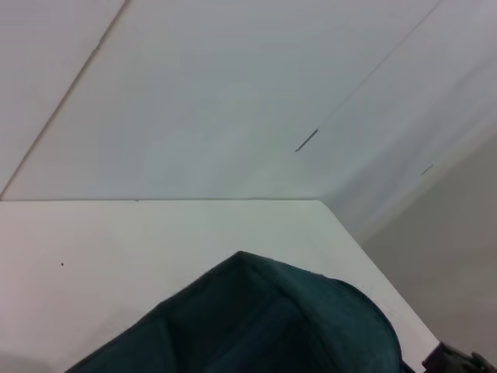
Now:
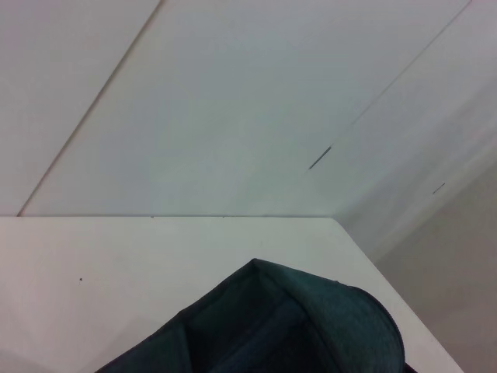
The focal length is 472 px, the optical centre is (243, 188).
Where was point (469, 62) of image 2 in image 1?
[457, 44]
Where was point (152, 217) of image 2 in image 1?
[136, 201]
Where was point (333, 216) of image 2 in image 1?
[320, 198]
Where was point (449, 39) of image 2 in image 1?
[436, 21]
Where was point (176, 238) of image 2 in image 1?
[161, 222]
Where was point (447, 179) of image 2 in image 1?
[435, 161]
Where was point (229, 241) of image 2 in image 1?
[215, 224]
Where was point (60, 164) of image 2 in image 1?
[38, 148]
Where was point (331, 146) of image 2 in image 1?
[317, 129]
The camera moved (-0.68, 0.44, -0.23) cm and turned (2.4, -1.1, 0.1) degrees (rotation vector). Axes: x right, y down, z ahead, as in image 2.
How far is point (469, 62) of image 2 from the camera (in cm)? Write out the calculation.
In image 1: (457, 44)
Lens distortion: small
Without the rotation = (457, 44) rotated by (-2.4, 1.1, -0.1) degrees = (465, 64)
Disparity in x = 465 - 469 = -4 px, too small to triangulate
Estimated depth ≈ 66.0 cm
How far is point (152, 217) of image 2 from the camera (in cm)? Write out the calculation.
In image 1: (136, 201)
Lens distortion: small
Without the rotation = (136, 201) rotated by (-2.4, 1.1, -0.1) degrees = (145, 221)
Disparity in x = 145 - 152 = -7 px, too small to triangulate
Estimated depth ≈ 52.2 cm
